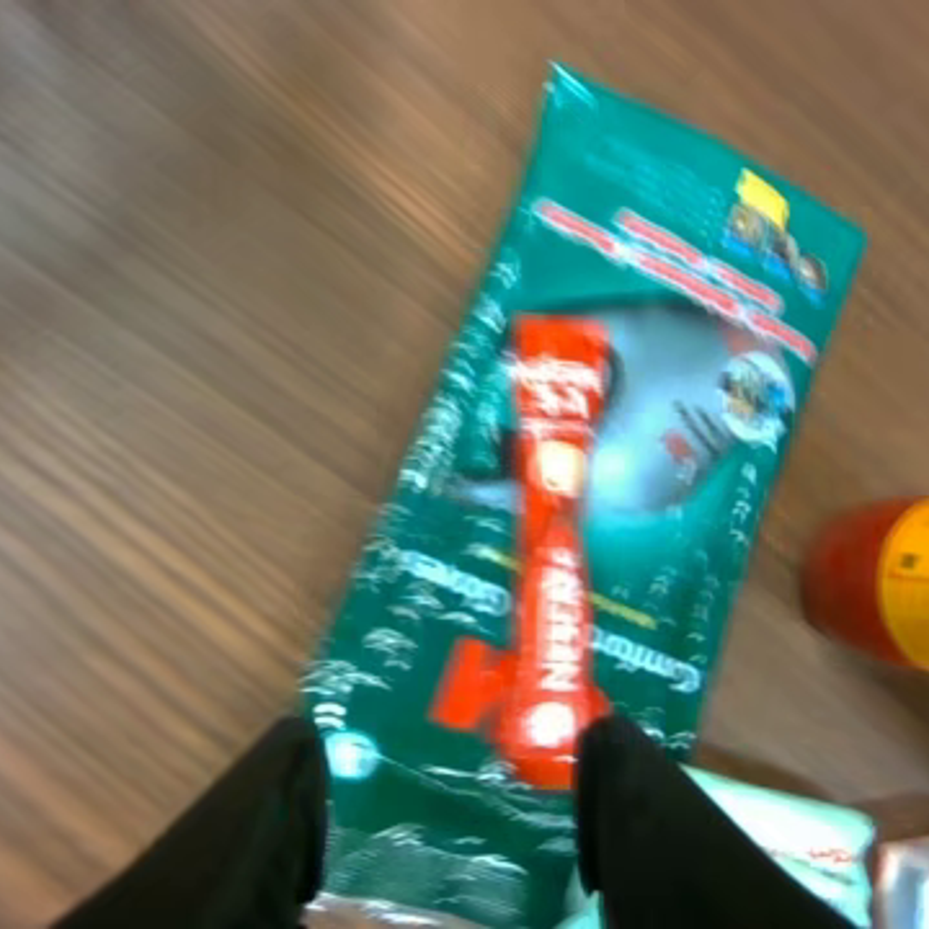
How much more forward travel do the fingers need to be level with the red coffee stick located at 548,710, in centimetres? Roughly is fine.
14 cm
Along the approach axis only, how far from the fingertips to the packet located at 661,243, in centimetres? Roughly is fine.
24 cm
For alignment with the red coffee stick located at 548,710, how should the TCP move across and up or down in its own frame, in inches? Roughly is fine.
Right by 1 in, down by 5 in
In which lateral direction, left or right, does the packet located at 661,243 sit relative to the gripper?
Right
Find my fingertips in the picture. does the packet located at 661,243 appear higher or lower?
Higher
